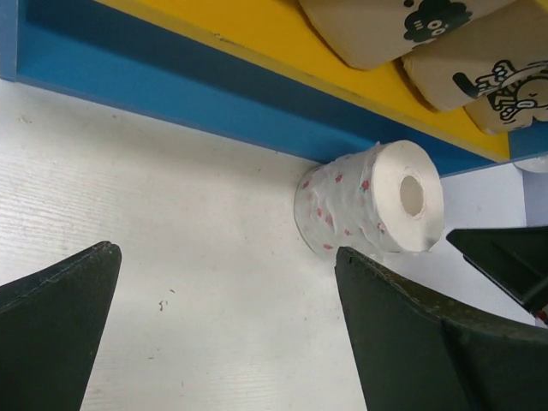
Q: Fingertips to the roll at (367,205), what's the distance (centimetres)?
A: 22.2
